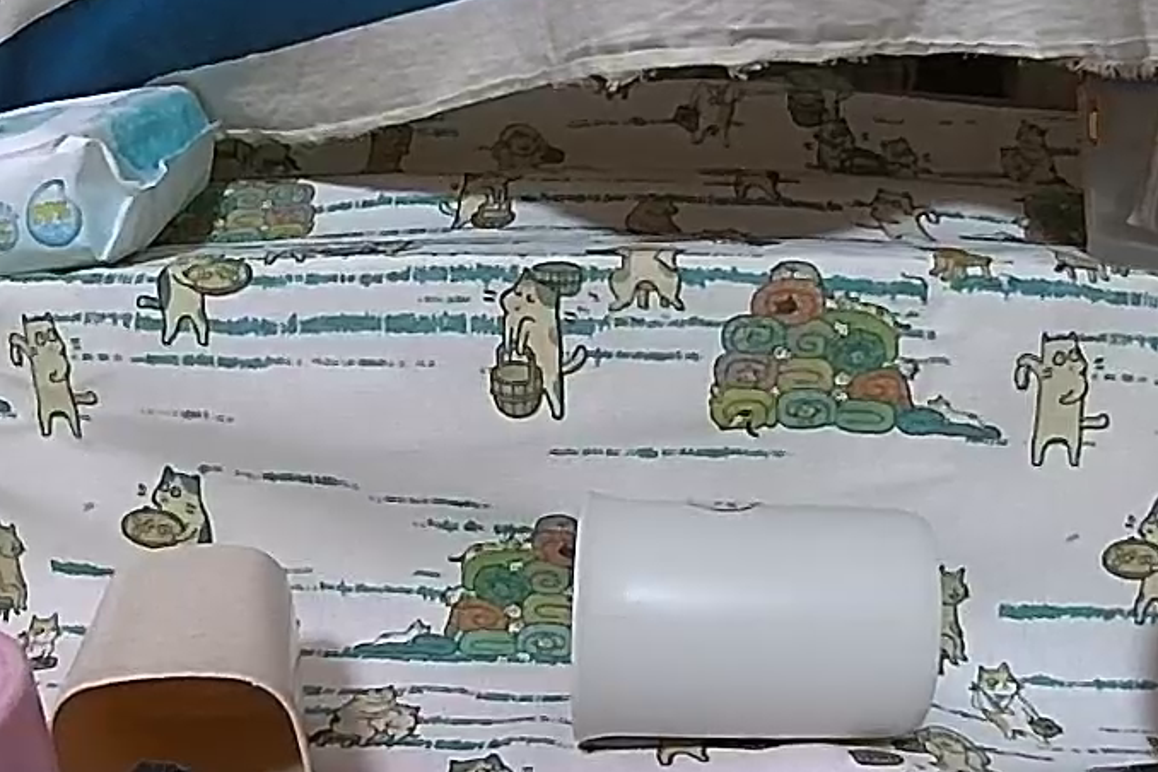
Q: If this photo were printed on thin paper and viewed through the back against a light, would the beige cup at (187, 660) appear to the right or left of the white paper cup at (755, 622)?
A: right
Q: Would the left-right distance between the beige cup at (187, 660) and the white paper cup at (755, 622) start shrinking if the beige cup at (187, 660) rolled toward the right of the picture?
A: yes
